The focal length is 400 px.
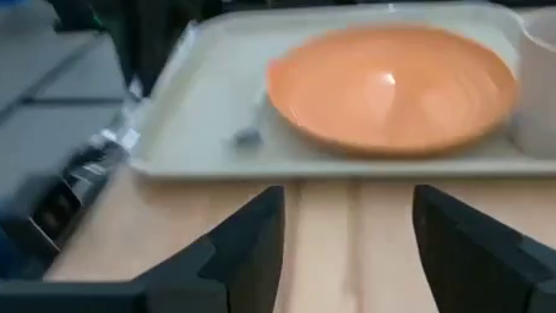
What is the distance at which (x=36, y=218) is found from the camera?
0.294m

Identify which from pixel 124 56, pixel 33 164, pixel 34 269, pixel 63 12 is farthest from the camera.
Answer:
pixel 33 164

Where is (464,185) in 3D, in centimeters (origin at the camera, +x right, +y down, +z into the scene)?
(14.8, 2.3, 30.4)

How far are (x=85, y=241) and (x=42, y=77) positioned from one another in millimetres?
2550

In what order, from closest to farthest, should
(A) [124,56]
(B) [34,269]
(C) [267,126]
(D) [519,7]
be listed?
(A) [124,56] < (B) [34,269] < (C) [267,126] < (D) [519,7]

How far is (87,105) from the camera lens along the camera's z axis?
212.9cm

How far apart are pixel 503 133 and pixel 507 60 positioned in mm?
140

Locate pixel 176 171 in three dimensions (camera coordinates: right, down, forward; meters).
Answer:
(-0.084, 0.012, 0.343)

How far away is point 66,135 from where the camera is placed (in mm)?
1947

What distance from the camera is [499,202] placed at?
0.287m

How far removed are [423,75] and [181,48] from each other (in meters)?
0.306

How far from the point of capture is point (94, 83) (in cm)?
231.3

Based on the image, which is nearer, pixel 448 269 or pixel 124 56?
pixel 448 269

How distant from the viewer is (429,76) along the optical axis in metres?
0.413

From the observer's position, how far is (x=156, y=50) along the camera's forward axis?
271mm

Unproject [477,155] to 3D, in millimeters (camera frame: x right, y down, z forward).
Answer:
(169, 0, 323)

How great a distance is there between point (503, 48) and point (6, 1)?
3.537m

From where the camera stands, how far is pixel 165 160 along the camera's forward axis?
1.247 ft

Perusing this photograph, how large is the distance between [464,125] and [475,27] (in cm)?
22.9

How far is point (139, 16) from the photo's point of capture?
0.260m

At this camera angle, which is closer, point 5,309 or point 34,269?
point 5,309

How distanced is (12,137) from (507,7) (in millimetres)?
2178

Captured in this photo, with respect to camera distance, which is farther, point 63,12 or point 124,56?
point 63,12
